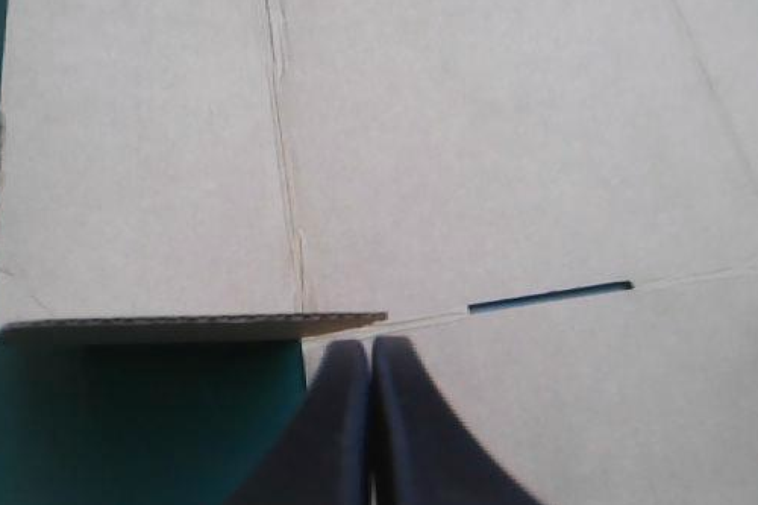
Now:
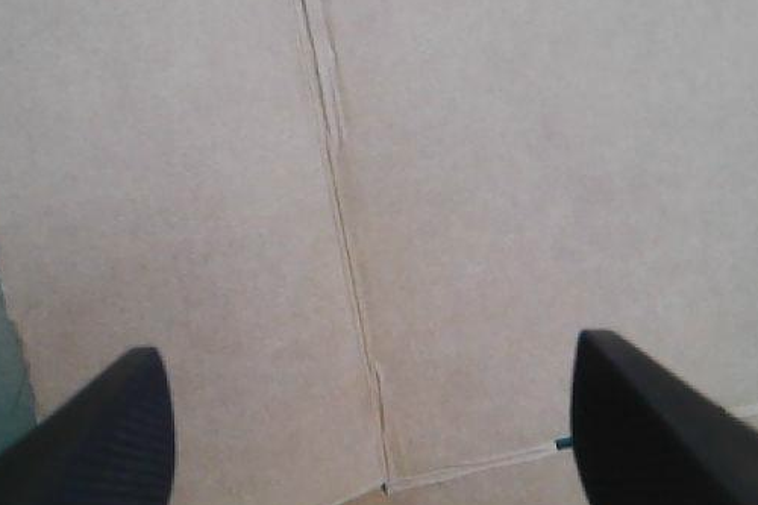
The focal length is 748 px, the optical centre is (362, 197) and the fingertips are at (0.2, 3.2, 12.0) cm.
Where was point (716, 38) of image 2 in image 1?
[569, 16]
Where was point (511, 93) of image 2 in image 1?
[416, 44]
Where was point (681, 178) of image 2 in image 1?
[557, 102]
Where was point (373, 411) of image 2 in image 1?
[294, 269]
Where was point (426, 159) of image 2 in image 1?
[350, 84]
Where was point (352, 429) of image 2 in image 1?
[272, 285]
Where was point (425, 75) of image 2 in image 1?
[350, 32]
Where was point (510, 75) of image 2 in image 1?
[414, 33]
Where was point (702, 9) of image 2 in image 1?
out of view
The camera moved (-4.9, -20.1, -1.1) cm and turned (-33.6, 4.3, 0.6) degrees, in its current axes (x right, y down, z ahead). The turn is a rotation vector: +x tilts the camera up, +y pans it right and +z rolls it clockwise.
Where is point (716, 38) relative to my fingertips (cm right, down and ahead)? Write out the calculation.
Same point in image 1: (569, 16)
Lens distortion: small
Corrected for the turn = (569, 16) rotated by (33.6, -4.3, -0.6) degrees = (576, -601)
Parallax in y = -601 − 38 = -639 px
Pixels from centre = -601 − 197 = -798 px
Depth = (focal length × move down − pixels from centre × move ahead) ÷ parallax = (748 × (-20.1) − (-798) × (-1.1)) ÷ (-639) = (-15034.8 − 877.8) ÷ (-639) = -15912.6 ÷ (-639) = 24.9 cm
Right of the camera ≈ 11.6 cm
Down from the camera ≈ -5.2 cm
Offset = (right, down, depth) − fingertips = (11.6, -5.2, 24.9) − (0.2, 3.2, 12.0) = (11.4, -8.4, 12.9) cm
Between the fingers? no
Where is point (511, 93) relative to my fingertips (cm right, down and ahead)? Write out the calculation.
Same point in image 1: (416, 44)
Lens distortion: small
Corrected for the turn = (416, 44) rotated by (33.6, -4.3, -0.6) degrees = (363, -554)
Parallax in y = -554 − 93 = -647 px
Pixels from centre = -554 − 197 = -751 px
Depth = (focal length × move down − pixels from centre × move ahead) ÷ parallax = (748 × (-20.1) − (-751) × (-1.1)) ÷ (-647) = (-15034.8 − 826.1) ÷ (-647) = -15860.9 ÷ (-647) = 24.5 cm
Right of the camera = (x − centre x) × depth ÷ focal length = (511 − 362) × 24.5 ÷ 748 = 4.9 cm
Down from the camera = (y − centre y) × depth ÷ focal length = (93 − 197) × 24.5 ÷ 748 = -3.4 cm
Offset = (right, down, depth) − fingertips = (4.9, -3.4, 24.5) − (0.2, 3.2, 12.0) = (4.7, -6.6, 12.5) cm
Between the fingers? no
